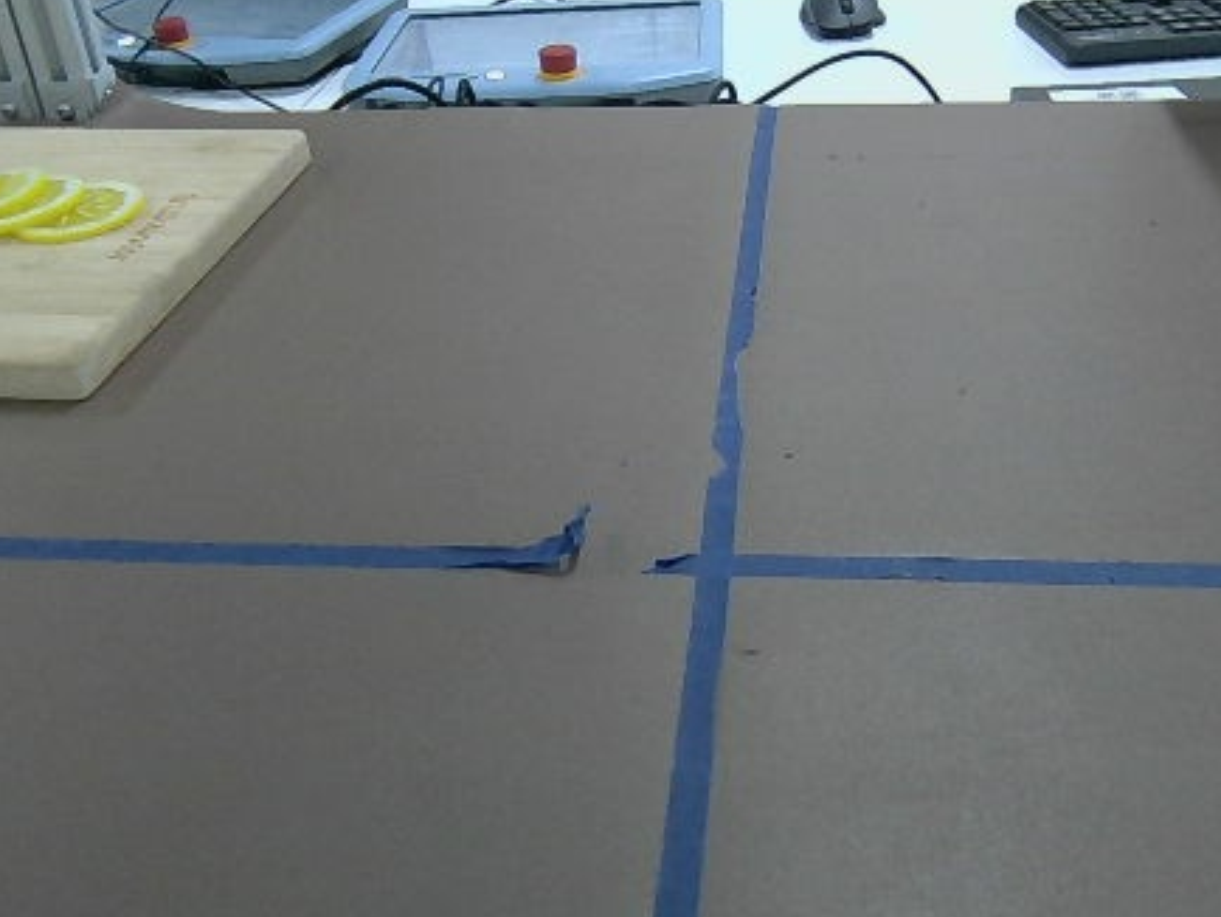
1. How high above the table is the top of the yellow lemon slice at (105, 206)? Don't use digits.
One inch
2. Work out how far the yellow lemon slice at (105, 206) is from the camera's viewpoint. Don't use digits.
Twenty-three inches
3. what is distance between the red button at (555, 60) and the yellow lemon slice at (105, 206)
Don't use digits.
Nineteen inches
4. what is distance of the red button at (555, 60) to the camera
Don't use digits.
Thirty-nine inches
